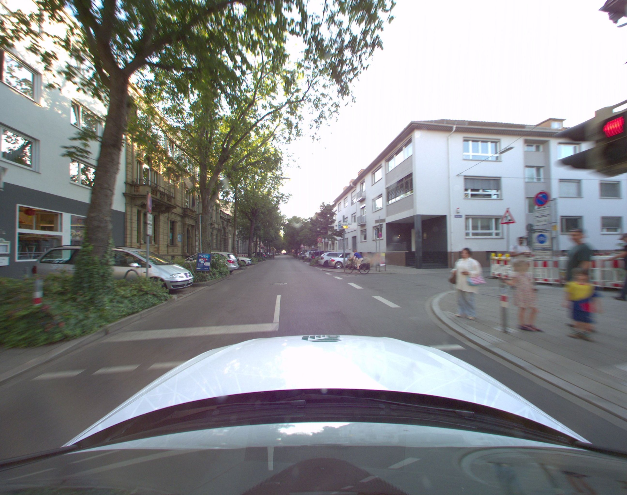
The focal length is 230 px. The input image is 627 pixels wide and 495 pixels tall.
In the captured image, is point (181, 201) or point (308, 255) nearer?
point (181, 201)

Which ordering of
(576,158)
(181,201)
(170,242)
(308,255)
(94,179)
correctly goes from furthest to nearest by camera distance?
(308,255) → (181,201) → (170,242) → (94,179) → (576,158)

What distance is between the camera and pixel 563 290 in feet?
13.3

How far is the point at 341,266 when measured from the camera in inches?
786

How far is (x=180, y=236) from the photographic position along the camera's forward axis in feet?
75.9

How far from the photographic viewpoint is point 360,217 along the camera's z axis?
30318 millimetres

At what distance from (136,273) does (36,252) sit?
8542mm

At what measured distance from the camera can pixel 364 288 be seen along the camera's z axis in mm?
9181

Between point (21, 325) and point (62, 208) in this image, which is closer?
point (21, 325)

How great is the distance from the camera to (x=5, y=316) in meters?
4.02

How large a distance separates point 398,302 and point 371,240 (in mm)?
20317

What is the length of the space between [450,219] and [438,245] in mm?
2276

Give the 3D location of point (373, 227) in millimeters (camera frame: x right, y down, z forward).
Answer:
(6180, -2062, 26231)

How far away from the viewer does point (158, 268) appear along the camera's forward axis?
8263mm

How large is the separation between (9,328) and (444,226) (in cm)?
2083

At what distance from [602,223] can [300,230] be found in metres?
47.7

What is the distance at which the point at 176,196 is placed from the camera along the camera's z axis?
72.9ft

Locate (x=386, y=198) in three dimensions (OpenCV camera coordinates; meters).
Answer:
(6.67, -4.63, 22.92)

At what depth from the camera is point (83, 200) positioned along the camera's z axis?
11.8m

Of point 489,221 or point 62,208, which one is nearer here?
point 62,208

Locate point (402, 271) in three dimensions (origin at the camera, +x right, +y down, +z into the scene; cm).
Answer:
(588, 174, 1631)

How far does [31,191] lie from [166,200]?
866 centimetres

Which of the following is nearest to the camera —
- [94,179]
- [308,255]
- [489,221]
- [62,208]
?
[94,179]
